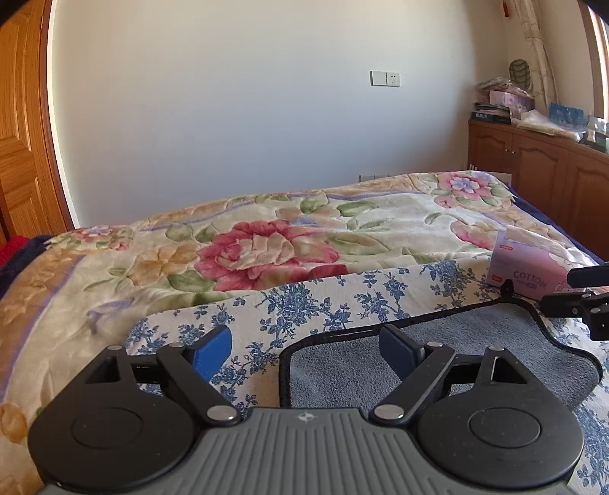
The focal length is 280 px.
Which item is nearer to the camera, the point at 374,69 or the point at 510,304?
the point at 510,304

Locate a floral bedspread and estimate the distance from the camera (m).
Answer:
(266, 248), 0.543 m

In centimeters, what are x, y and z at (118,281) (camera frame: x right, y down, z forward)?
(-37.1, 3.5, 46.4)

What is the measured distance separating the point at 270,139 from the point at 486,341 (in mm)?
1392

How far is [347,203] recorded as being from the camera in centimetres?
69.0

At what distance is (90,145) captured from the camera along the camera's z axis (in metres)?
1.163

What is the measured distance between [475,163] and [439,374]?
1858 millimetres

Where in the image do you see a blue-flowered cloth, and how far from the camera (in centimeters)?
(342,301), 35.3 centimeters

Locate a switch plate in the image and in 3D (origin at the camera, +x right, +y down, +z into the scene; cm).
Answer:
(381,79), at (40.3, -100.8, 127.2)

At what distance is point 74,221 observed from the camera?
129.7 cm

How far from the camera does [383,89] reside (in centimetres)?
130.2

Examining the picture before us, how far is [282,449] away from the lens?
0.049 meters

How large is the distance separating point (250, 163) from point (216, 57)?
626 millimetres

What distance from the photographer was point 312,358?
262mm

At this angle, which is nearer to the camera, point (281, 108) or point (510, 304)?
point (510, 304)

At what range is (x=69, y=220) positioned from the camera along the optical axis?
1260 millimetres

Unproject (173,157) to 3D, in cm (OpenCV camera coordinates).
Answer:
(-72.1, -57.2, 132.3)

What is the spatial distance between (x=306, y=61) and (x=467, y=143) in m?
1.120

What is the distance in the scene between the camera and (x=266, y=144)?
1.379 metres

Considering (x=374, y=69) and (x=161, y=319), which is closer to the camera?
(x=161, y=319)
